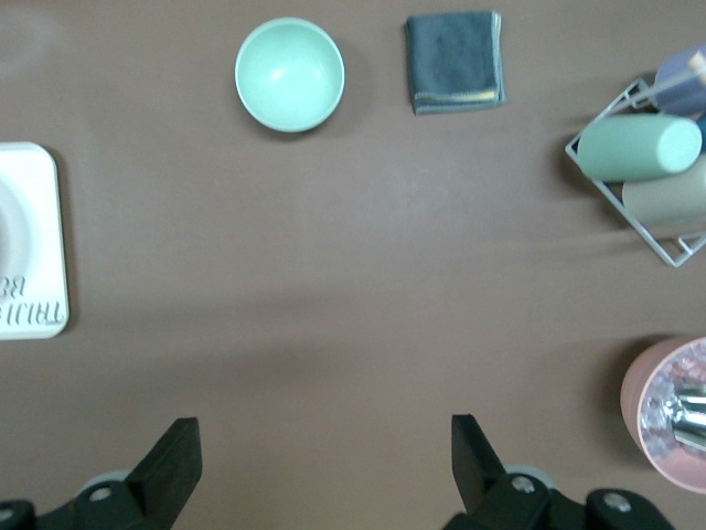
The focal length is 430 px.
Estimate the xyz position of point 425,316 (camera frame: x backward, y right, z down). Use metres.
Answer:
(-0.599, 0.097, 0.069)

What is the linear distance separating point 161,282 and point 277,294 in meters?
0.164

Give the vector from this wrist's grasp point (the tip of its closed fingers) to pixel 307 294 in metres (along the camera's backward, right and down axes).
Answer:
(-0.433, -0.057, -0.022)

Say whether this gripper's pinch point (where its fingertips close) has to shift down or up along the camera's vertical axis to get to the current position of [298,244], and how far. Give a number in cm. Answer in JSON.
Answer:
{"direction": "up", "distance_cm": 9.0}

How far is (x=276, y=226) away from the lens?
0.590 metres

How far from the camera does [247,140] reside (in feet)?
1.907

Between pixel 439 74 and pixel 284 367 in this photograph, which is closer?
pixel 439 74

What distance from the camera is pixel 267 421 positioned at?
2.002 feet

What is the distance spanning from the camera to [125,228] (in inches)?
23.24

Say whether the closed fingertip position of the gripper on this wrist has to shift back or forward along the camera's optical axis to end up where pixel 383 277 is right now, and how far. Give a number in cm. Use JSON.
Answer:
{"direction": "forward", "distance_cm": 43.1}

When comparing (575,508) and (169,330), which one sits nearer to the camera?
(575,508)

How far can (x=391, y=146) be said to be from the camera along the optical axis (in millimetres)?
581

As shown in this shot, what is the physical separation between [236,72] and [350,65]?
150 mm

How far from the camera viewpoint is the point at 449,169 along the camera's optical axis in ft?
1.915

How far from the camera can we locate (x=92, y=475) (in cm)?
61.6

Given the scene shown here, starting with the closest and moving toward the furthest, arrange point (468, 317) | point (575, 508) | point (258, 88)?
point (575, 508) → point (258, 88) → point (468, 317)

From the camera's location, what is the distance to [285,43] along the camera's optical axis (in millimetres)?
548

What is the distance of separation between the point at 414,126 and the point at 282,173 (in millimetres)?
190

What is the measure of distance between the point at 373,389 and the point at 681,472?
0.409 m

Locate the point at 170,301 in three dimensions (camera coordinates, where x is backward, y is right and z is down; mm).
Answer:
(-598, -260, 49)

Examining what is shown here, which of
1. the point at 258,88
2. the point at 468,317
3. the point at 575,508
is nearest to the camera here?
the point at 575,508

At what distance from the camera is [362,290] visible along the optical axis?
59.6cm

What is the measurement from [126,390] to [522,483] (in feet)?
2.090

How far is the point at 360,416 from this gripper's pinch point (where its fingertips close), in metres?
0.472

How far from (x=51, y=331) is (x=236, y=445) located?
1.004 ft

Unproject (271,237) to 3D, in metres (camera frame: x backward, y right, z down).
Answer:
(-0.591, -0.116, -0.040)

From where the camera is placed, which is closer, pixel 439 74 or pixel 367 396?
pixel 439 74
